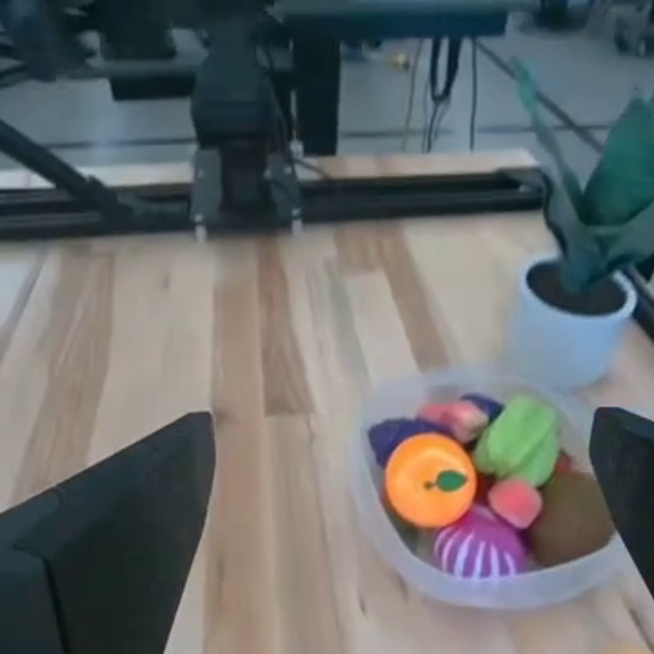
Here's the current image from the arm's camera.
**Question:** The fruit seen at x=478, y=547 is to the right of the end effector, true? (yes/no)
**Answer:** yes

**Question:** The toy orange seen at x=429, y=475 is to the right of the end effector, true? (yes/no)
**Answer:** yes

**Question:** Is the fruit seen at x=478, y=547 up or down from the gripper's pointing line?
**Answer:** down

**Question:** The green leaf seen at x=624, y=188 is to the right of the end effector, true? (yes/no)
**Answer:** yes

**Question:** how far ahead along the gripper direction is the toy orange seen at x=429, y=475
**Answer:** 19 centimetres

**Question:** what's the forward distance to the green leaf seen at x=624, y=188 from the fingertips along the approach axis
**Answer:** 31 centimetres

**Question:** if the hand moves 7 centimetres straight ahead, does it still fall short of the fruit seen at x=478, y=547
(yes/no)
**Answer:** yes

